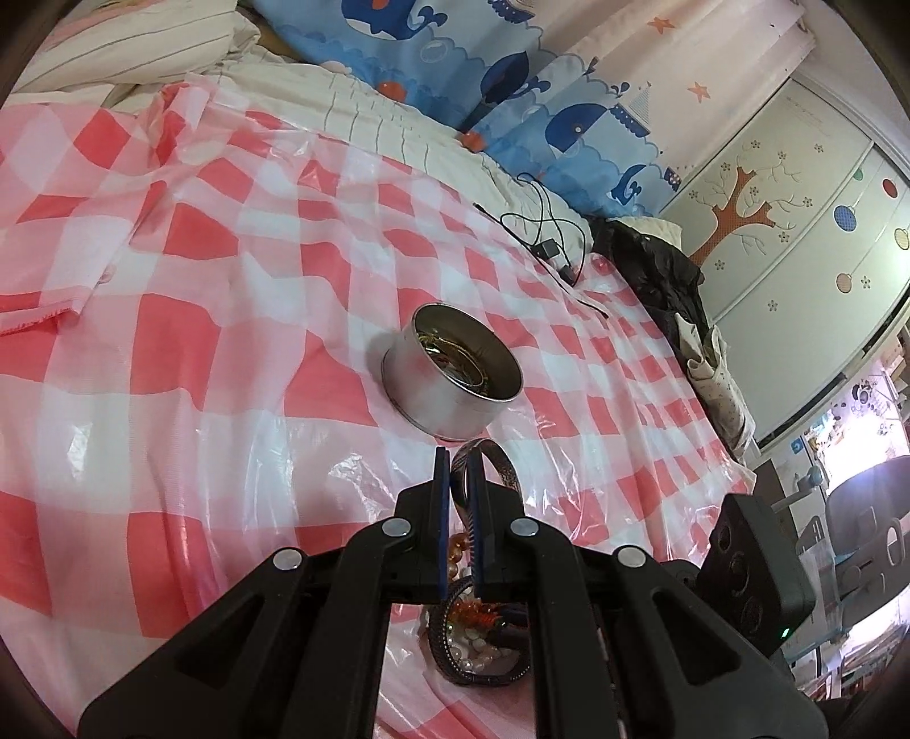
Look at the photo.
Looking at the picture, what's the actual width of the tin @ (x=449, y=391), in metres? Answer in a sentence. Side to side, the width of the tin @ (x=449, y=391) is about 0.090 m.
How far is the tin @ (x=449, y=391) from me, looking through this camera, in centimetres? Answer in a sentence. The tin @ (x=449, y=391) has a depth from the camera of 22.4 cm.
